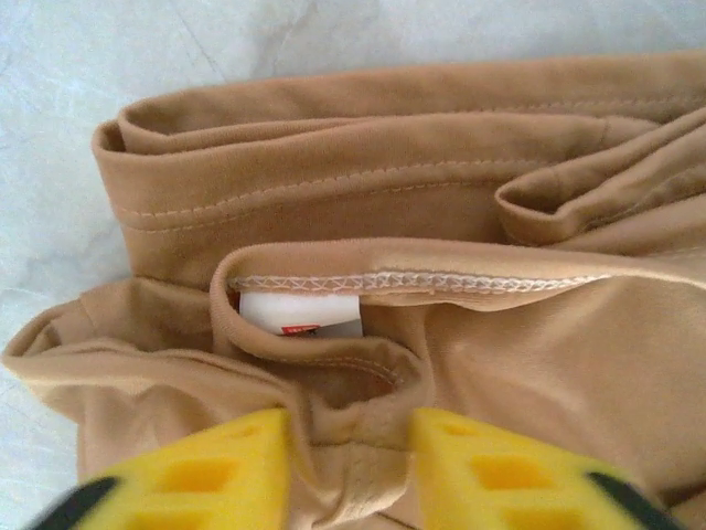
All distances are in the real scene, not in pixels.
<question>distance between the spot at pixel x=614, y=213 and the spot at pixel x=217, y=426? Tell me briefly.</question>
<answer>My estimate is 3.6 inches.</answer>
<question>what is distance of the spot at pixel x=217, y=426 to the camera
Tell me briefly.</question>
<answer>Around 3.1 inches.</answer>
<question>Could you estimate how far the spot at pixel x=105, y=422 is from the camera? Tell me briefly.</question>
<answer>The spot at pixel x=105, y=422 sits about 3.8 inches away.</answer>
<question>From the camera, how far is the spot at pixel x=513, y=261? Tell me briefly.</question>
<answer>It's about 3.2 inches away.</answer>
<question>Tell me how far it is between the spot at pixel x=105, y=422 and the spot at pixel x=298, y=467. Tell me briefly.</question>
<answer>Around 1.8 inches.</answer>
<question>The spot at pixel x=298, y=467 — depth? Tell me briefly.</question>
<answer>It's 3.4 inches away.</answer>
